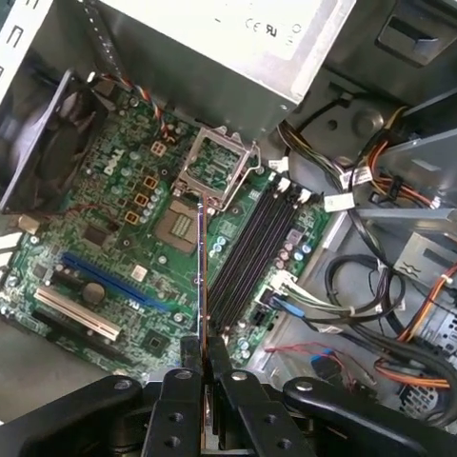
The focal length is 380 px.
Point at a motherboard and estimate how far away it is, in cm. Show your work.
Position in the image: (101, 283)
Opposite edges: (101, 367), (228, 138)
Size in pixels = √((228 − 101)² + (367 − 138)²) = 262 px
Actual size ≈ 24.5 cm
Distance from the camera = focal length × actual size / size in pixels = 380 × 24.5 / 262 = 35.5 cm
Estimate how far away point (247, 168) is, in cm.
33.7
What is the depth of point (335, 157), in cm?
35.2
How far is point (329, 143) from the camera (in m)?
0.352
